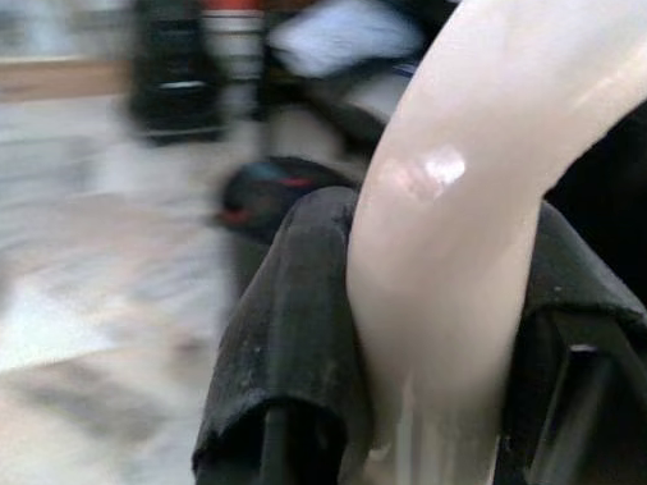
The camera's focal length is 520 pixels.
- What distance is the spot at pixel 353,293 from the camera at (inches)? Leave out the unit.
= 2.4
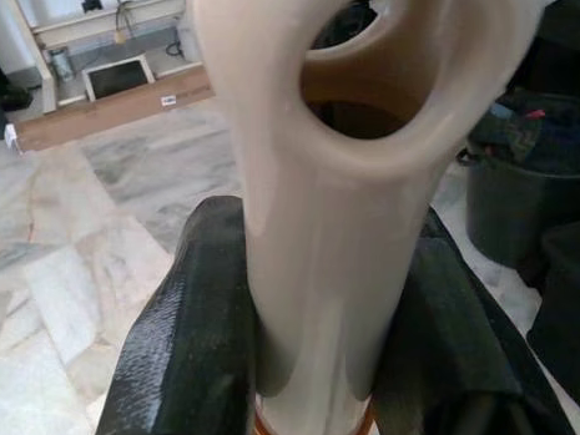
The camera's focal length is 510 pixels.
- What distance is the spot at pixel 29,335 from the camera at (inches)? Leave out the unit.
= 42.7
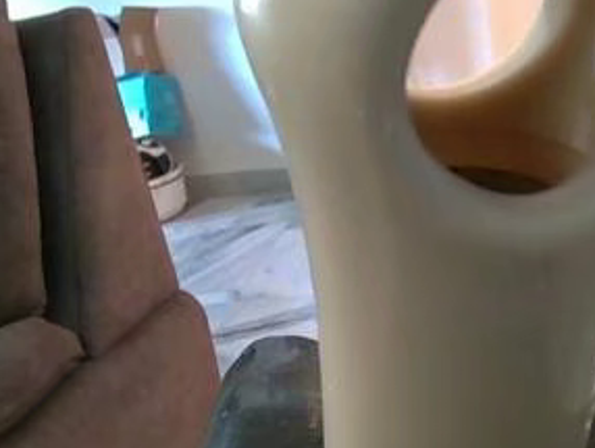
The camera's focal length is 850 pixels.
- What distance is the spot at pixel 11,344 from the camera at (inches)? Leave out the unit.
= 35.2
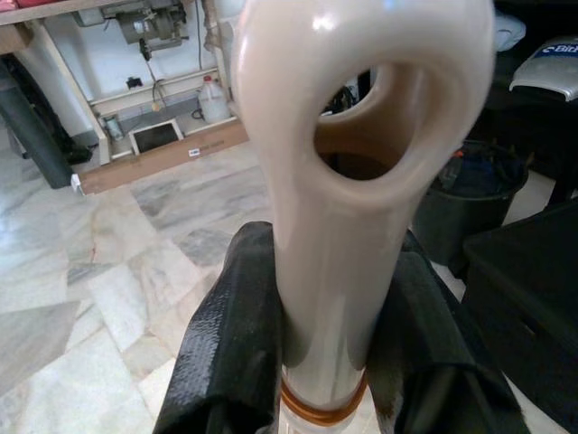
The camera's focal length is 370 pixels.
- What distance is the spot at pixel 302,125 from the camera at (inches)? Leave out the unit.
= 2.8
